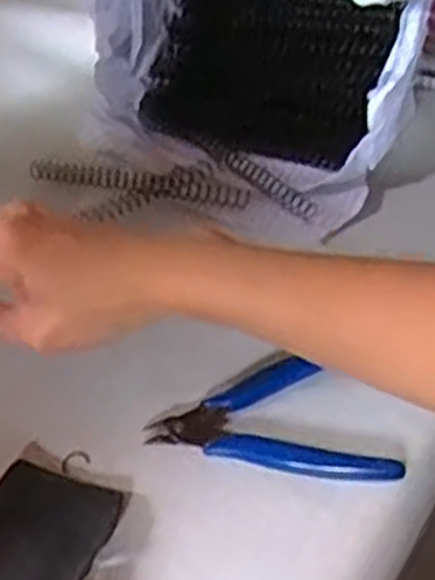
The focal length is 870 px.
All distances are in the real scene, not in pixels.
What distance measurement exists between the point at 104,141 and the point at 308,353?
260mm

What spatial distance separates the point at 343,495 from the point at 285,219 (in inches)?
7.32

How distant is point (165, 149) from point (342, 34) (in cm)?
13.7

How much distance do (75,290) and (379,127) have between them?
238mm

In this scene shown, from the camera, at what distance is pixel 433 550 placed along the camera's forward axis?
3.974ft

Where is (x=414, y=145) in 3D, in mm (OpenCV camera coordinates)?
(132, -97, 594)

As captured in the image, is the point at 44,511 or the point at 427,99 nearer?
the point at 44,511

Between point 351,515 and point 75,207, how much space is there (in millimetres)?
271

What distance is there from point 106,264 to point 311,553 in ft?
0.519

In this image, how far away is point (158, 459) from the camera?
0.430m

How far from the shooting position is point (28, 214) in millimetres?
373

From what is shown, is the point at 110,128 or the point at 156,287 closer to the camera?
the point at 156,287

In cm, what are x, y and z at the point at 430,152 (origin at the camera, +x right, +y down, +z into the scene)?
(14.5, -9.4, 60.1)

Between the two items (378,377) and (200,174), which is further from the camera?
(200,174)

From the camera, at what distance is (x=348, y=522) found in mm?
402

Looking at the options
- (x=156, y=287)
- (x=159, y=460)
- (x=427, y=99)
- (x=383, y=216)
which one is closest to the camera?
(x=156, y=287)

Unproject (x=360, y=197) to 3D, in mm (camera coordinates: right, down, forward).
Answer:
(89, -58, 548)

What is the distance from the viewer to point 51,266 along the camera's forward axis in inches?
14.33

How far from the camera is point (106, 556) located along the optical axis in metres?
0.400

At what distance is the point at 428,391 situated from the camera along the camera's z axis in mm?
383

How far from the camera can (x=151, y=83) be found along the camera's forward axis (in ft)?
1.975

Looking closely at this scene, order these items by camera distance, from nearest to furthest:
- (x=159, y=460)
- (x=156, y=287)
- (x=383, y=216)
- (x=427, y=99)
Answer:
(x=156, y=287), (x=159, y=460), (x=383, y=216), (x=427, y=99)

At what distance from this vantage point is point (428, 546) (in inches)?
47.71
